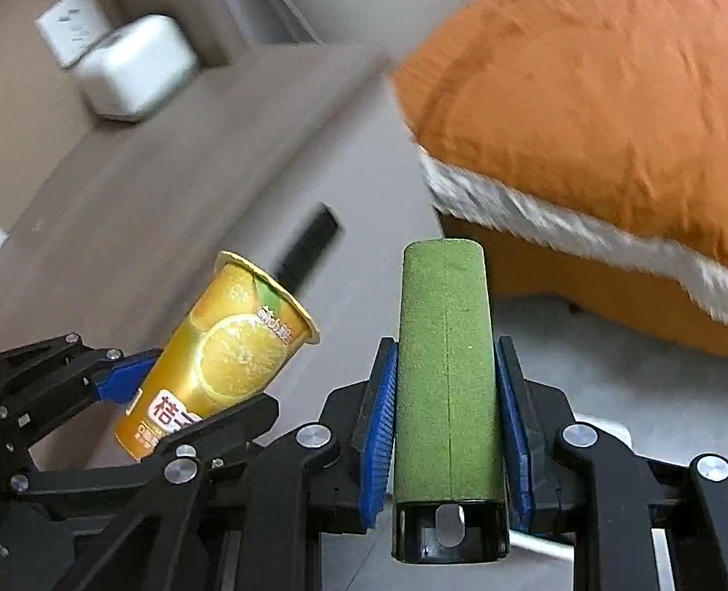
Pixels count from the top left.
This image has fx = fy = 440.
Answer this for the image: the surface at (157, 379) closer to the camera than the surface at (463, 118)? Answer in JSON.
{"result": true}
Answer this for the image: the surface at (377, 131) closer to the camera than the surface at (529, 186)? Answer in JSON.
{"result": true}
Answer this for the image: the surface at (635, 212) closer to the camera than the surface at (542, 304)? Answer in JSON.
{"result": true}
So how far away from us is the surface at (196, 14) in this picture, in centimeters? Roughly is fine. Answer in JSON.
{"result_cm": 38}
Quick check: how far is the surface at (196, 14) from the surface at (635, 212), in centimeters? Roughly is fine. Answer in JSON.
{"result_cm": 60}
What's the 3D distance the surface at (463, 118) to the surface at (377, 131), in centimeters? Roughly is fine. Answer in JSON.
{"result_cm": 33}
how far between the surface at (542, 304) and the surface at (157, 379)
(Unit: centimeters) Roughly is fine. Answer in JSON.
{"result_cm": 98}
